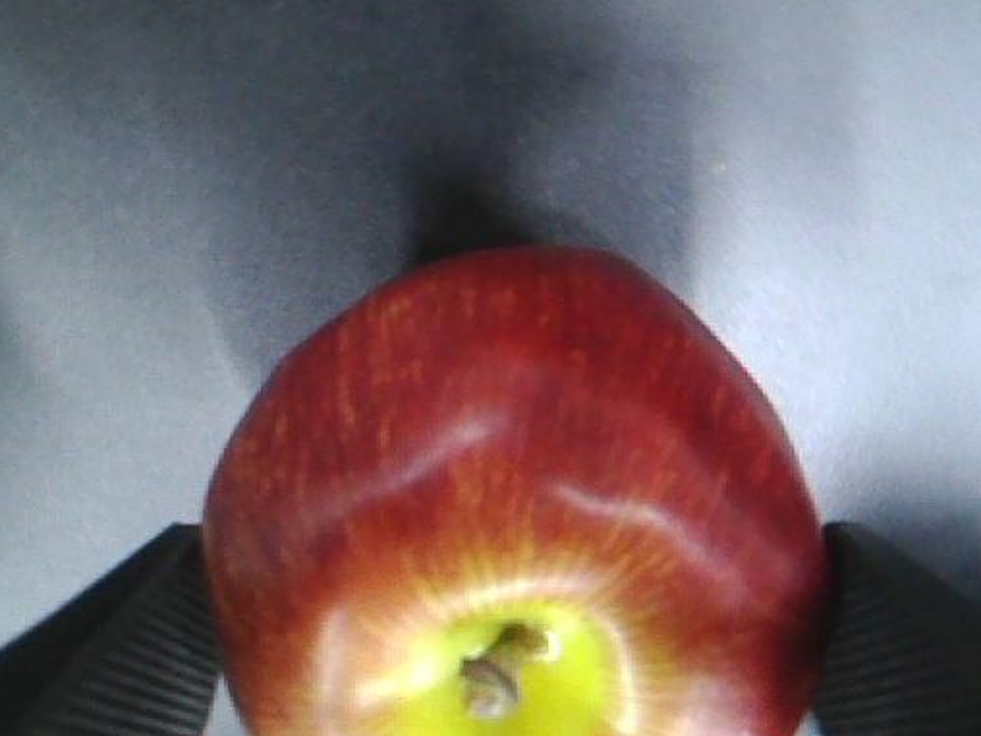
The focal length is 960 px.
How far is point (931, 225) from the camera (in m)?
0.156
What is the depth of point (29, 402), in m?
0.164
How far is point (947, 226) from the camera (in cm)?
15.6
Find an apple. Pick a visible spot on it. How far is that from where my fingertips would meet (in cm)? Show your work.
Where the fingertips would meet: pixel (514, 595), depth ≈ 12.0 cm
Apple: pixel (514, 561), depth ≈ 8.9 cm
Forward = object depth - fingertip depth = 8.9 - 12.0 = -3.1 cm
Right of the fingertips ≈ 0.0 cm
Down from the fingertips ≈ -1.1 cm
Distance = sqrt(forward^2 + right^2 + down^2) = sqrt((-3.1)^2 + 0.0^2 + (-1.1)^2) = 3.3 cm
